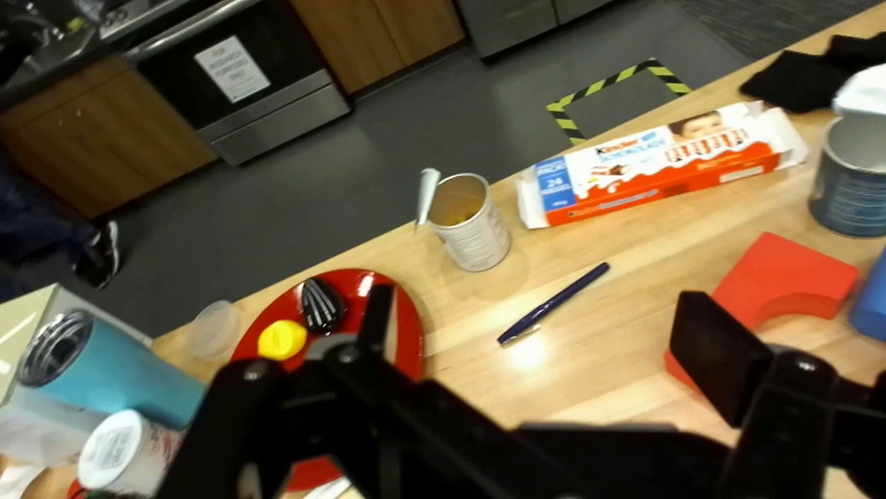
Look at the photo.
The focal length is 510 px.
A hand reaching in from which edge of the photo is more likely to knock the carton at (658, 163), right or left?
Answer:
right
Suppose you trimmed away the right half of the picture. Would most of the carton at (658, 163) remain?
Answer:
no
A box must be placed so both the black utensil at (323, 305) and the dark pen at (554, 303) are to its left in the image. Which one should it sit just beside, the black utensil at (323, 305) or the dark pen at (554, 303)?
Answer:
the dark pen
